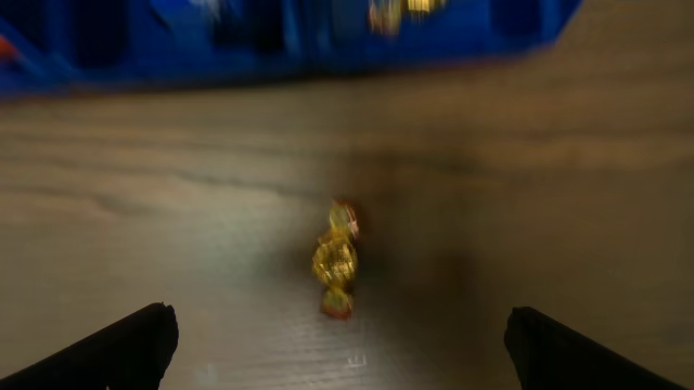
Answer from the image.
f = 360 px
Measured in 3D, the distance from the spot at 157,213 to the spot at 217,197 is 3.1 cm.
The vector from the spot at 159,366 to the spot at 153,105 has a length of 13.5 cm.
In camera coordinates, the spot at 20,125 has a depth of 17.6 cm.
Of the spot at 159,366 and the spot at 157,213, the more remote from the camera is the spot at 157,213.
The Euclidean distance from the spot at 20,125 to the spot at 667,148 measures 32.8 cm.
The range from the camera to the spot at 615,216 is 18.1 cm.
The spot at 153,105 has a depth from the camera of 17.7 cm.
